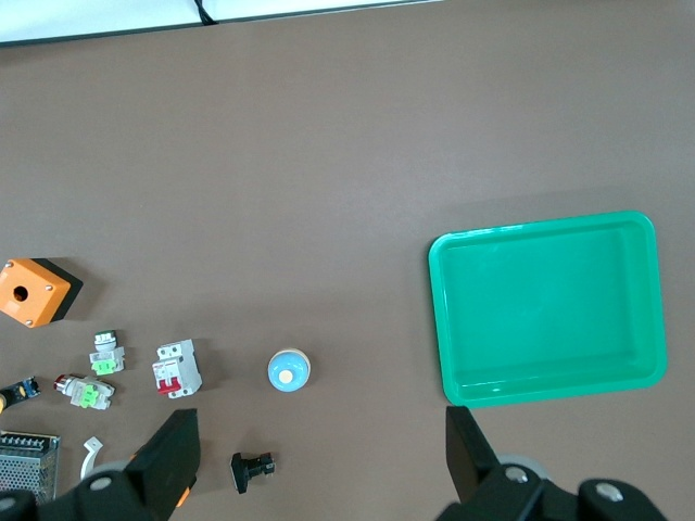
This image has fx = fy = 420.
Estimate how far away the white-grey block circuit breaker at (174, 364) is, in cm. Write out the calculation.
Physical size ≈ 7.5 cm
Edge pixels: (170, 344), (182, 395)
Apparent size = √((182 - 170)² + (395 - 344)²) = 52 px
Depth = focal length · physical size / apparent size = 420 · 7.5 / 52 = 60.6 cm
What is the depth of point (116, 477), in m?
0.11
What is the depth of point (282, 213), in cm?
64.4
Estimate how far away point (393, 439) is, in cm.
65.6
